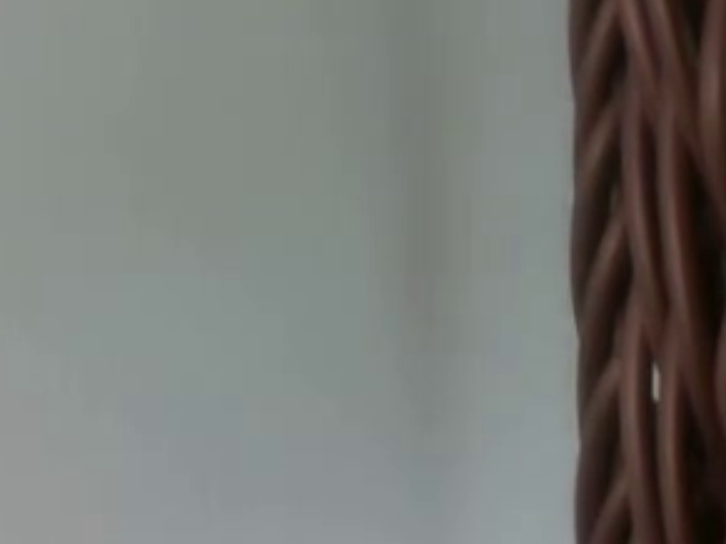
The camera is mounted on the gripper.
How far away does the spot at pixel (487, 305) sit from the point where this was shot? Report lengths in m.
0.386 meters
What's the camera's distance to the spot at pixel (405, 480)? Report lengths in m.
0.374 meters
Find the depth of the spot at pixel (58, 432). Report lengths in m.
0.326 meters
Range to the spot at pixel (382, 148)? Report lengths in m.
0.369 meters
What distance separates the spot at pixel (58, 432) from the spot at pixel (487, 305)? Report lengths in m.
0.117 meters
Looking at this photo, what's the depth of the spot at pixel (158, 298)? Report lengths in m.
0.338 meters
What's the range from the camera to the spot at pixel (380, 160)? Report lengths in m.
0.369 meters
